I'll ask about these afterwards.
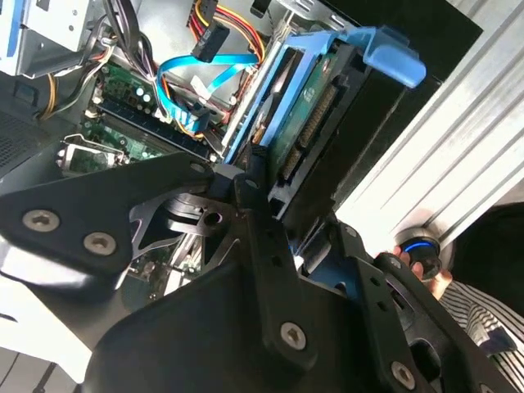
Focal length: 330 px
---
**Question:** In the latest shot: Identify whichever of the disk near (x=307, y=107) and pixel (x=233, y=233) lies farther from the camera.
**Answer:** the disk near (x=307, y=107)

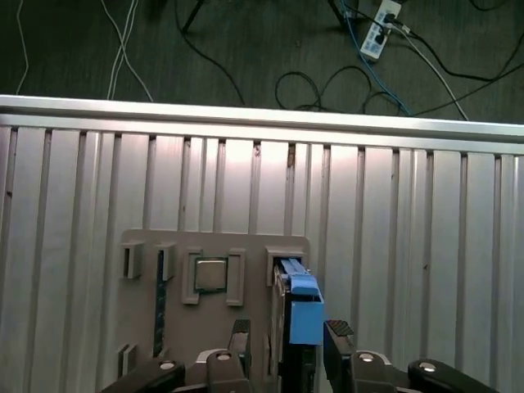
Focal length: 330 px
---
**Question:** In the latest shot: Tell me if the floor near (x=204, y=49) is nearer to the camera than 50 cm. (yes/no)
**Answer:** no

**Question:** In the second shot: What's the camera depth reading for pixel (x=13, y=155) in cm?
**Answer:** roughly 36.5 cm

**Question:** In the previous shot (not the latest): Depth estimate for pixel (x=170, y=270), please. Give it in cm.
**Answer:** roughly 49.7 cm

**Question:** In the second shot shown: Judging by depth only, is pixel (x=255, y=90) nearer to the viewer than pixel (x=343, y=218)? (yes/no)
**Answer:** no

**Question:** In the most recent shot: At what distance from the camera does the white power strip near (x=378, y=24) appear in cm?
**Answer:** roughly 120.3 cm

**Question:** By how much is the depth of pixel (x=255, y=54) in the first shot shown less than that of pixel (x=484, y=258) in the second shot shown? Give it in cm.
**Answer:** 10.1 cm

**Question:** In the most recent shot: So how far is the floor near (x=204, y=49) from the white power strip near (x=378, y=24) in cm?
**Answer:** roughly 65.4 cm

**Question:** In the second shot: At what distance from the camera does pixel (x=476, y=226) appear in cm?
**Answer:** roughly 37.4 cm

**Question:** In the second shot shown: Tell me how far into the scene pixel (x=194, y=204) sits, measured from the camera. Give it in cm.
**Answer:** roughly 36.8 cm

